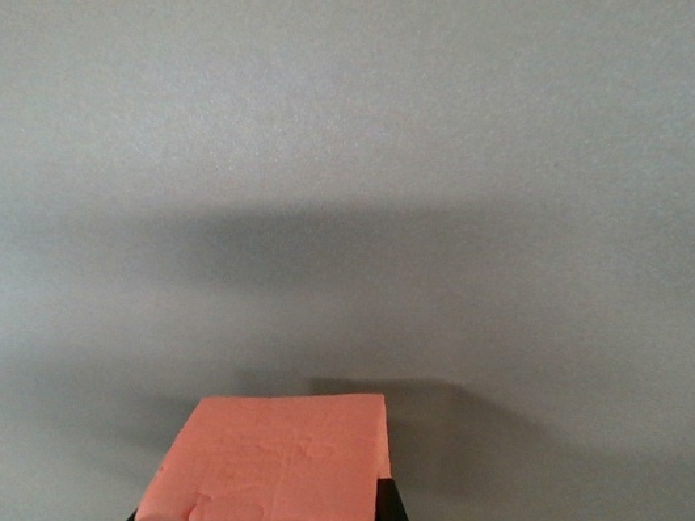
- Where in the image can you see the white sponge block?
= white sponge block not visible
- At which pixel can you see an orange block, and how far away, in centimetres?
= <273, 504>, 13.0 centimetres
